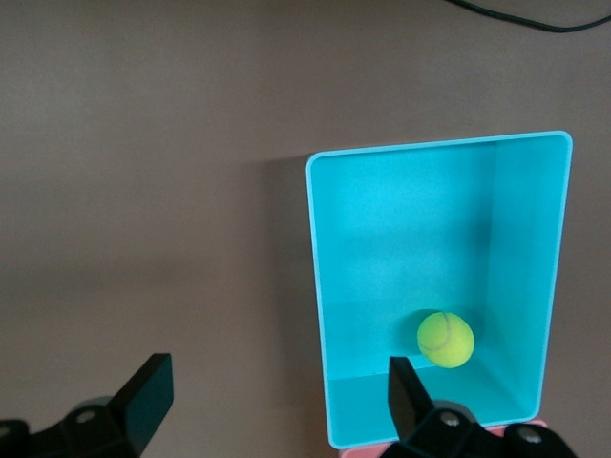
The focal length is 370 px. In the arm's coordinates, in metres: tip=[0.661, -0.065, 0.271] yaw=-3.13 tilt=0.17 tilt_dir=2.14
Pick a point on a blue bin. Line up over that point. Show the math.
Blue bin: at (446, 226)
Going straight down, the gripper lands at: (275, 223)
Offset right in the image ≈ 0.206 m
Offset up in the image ≈ -0.010 m
Image right, in the arm's axes = (cos(yaw), sin(yaw)) = (cos(-3.13), sin(-3.13)) = (-1.000, -0.012)
Image up, in the arm's axes = (-sin(yaw), cos(yaw)) = (0.012, -1.000)
Move = offset right · image right + offset up · image up = 0.206 · (-1.000, -0.012) + (-0.010) · (0.012, -1.000) = (-0.206, 0.008) m
Goal = tip + move = (0.661, -0.065) + (-0.206, 0.008) = (0.455, -0.057) m
Length of the move = √((-0.206)² + 0.008²) = 0.206 m
Lined up to begin with (within 0.02 m)? 0.206 ≥ 0.02, so no
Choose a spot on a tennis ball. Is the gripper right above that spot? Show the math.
Tennis ball: at (446, 341)
Going straight down, the gripper lands at: (275, 223)
Offset right in the image ≈ 0.192 m
Offset up in the image ≈ -0.134 m
Image right, in the arm's axes = (cos(yaw), sin(yaw)) = (cos(-3.13), sin(-3.13)) = (-1.000, -0.012)
Image up, in the arm's axes = (-sin(yaw), cos(yaw)) = (0.012, -1.000)
Move = offset right · image right + offset up · image up = 0.192 · (-1.000, -0.012) + (-0.134) · (0.012, -1.000) = (-0.194, 0.132) m
Goal = tip + move = (0.661, -0.065) + (-0.194, 0.132) = (0.467, 0.067) m
Length of the move = √((-0.194)² + 0.132²) = 0.235 m
Lined up (within 0.02 m)? 0.235 ≥ 0.02, so no
